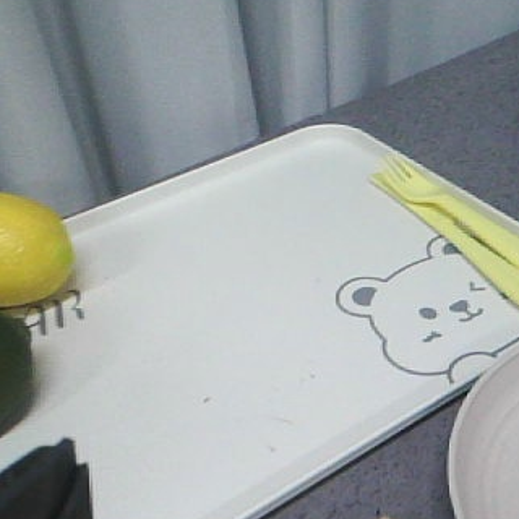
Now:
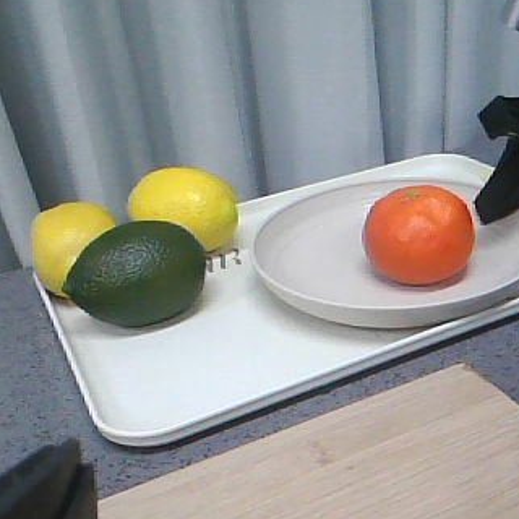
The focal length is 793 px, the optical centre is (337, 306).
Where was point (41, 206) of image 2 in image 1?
out of view
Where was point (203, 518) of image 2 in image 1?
out of view
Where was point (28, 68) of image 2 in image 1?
out of view
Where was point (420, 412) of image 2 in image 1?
out of view
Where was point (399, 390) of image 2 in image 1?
out of view
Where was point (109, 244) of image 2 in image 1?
out of view
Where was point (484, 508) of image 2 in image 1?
out of view
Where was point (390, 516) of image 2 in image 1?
out of view
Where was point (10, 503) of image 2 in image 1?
on the gripper
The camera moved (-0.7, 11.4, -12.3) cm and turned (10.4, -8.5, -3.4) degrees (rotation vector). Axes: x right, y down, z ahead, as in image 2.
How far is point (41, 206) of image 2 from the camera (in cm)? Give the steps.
In image 1: out of view, so can't triangulate
Estimated depth ≈ 63.3 cm
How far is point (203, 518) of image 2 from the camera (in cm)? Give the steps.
In image 1: out of view, so can't triangulate
Estimated depth ≈ 33.6 cm
